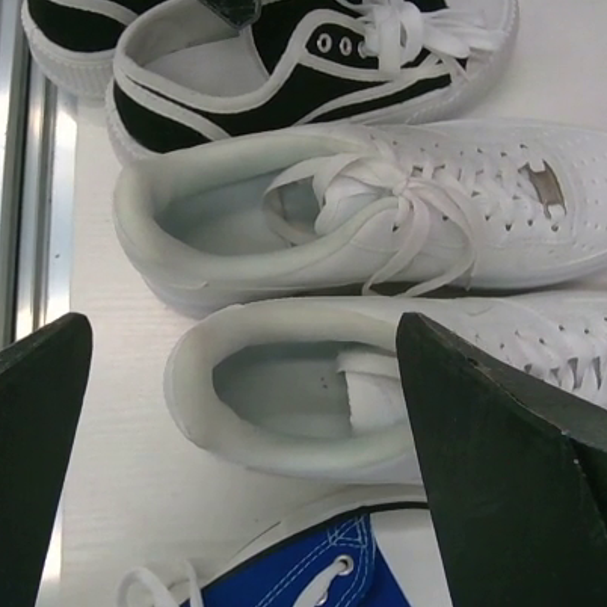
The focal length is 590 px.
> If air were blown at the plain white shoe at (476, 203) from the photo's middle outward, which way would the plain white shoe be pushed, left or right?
right
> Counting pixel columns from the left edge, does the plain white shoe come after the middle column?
yes
